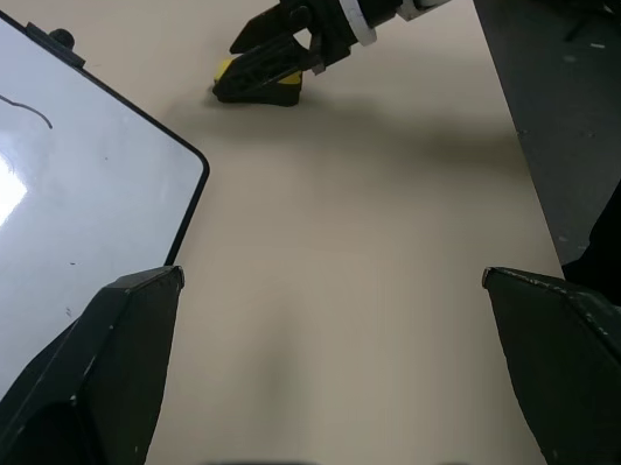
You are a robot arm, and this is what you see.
Query: Please report the distance between the lens and the surface at column 49, row 147.
A. 12.2 in B. 8.6 in
Result: B
Query: Hey, which is nearer the camera, the surface at column 84, row 363 or the eraser near column 272, row 96?
A. the eraser near column 272, row 96 B. the surface at column 84, row 363
Result: B
Query: What depth does the camera see the surface at column 112, row 153 at?
A. 4.4 in B. 46.3 in C. 21.1 in D. 9.6 in
Result: D
